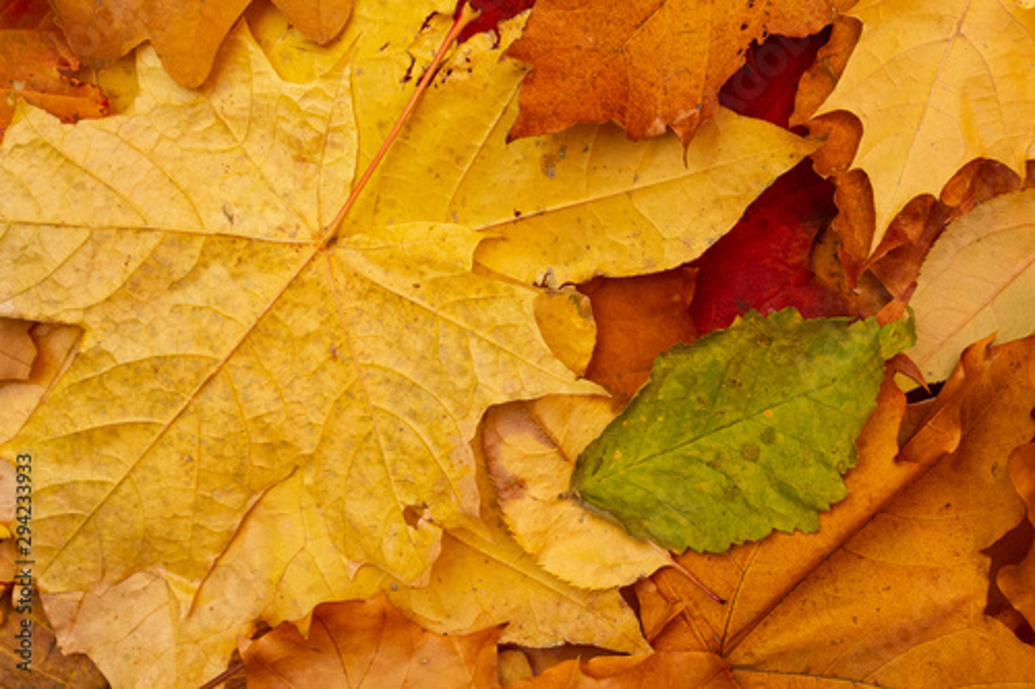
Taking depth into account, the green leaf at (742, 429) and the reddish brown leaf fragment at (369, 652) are 9.4 centimetres apart.
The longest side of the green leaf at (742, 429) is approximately 7.8 centimetres.
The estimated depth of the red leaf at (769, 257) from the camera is 25.1 centimetres.
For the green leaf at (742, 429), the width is 4.6 centimetres.
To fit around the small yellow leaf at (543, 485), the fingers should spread 3.4 centimetres.
